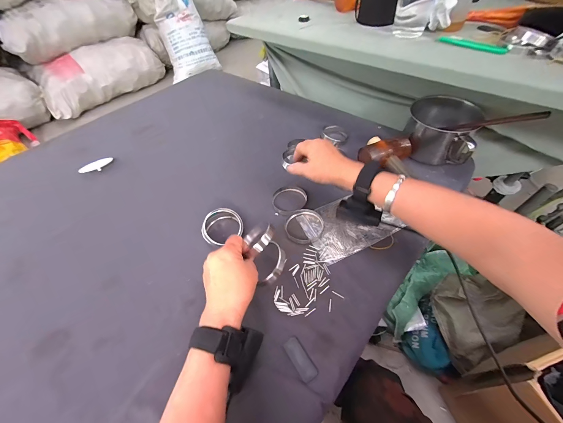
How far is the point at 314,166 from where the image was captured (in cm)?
39.9

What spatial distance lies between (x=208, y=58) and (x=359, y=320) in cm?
219.8

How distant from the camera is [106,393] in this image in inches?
12.51

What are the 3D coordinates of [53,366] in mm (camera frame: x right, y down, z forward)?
(-317, 215, 334)

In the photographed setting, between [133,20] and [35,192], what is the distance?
1.903 metres

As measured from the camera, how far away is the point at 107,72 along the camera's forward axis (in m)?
1.740

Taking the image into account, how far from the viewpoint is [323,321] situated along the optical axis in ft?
1.139

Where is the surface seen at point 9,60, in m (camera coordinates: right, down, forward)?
(-1.954, -1.084, 1.722)

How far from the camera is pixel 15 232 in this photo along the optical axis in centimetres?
49.5

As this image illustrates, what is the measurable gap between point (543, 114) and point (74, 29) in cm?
246.3

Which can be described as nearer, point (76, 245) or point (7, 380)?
point (7, 380)

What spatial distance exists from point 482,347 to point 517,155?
469 mm

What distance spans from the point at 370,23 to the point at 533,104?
37.2 centimetres

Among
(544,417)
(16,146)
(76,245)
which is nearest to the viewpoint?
(544,417)

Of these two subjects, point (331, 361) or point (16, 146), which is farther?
point (16, 146)

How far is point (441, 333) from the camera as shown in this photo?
64.9cm

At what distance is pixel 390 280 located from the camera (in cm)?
36.6

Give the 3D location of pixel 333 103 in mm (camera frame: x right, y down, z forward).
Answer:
(166, -343, 760)

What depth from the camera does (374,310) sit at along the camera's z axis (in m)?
0.346

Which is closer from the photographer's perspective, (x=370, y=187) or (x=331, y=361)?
(x=331, y=361)

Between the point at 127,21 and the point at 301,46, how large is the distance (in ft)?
6.356

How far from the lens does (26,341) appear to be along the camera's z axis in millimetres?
346

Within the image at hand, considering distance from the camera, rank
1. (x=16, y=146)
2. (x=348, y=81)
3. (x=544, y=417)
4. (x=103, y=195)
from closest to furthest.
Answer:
(x=544, y=417) → (x=103, y=195) → (x=348, y=81) → (x=16, y=146)
